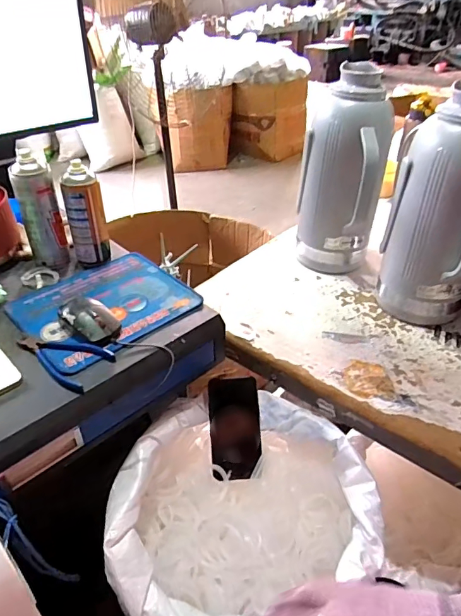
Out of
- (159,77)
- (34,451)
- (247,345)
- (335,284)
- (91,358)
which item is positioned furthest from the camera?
(159,77)

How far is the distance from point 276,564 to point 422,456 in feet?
0.821

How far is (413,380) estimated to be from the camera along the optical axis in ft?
2.310

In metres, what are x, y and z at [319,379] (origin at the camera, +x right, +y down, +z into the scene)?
(0.141, 0.112, 0.704)

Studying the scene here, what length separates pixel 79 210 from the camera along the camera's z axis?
758 mm

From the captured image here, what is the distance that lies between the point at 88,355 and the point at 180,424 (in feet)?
0.606

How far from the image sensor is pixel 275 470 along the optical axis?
28.19 inches

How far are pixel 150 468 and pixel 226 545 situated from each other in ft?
0.497

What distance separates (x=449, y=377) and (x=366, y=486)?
230 millimetres

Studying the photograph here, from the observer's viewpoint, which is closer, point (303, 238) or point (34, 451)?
point (34, 451)

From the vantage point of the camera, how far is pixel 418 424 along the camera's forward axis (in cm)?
62.9

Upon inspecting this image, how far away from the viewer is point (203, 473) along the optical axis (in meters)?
0.727

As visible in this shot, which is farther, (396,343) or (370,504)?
(396,343)

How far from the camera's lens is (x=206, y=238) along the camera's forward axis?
1.626 metres

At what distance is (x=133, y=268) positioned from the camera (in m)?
0.822

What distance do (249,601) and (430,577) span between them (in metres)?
0.330

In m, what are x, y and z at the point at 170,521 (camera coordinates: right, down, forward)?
(-0.087, 0.310, 0.649)

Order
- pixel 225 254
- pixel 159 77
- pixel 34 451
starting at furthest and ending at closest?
pixel 159 77 > pixel 225 254 > pixel 34 451

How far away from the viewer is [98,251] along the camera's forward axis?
2.651ft

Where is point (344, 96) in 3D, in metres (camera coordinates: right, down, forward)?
(0.209, -0.387, 0.815)

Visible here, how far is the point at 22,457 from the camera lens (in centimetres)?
55.2

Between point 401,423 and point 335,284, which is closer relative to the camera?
point 401,423

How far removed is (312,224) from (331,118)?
0.205 metres
